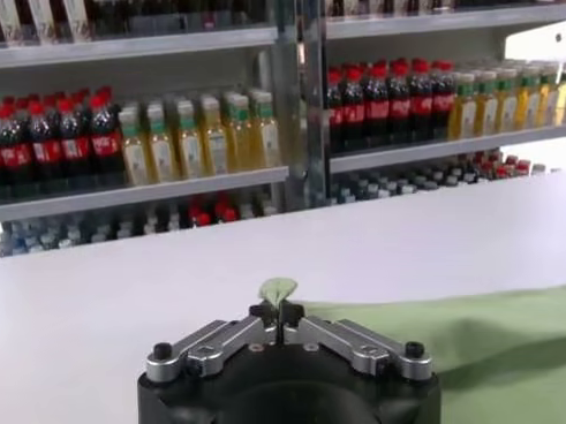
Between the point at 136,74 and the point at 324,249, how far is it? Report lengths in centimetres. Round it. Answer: 103 centimetres
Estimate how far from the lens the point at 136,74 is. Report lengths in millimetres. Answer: 1189 millimetres
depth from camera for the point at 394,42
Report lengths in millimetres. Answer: 1396 millimetres
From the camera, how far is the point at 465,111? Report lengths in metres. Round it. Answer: 1.19 metres
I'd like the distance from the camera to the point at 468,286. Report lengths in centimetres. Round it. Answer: 36 centimetres
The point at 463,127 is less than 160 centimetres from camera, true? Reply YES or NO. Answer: YES
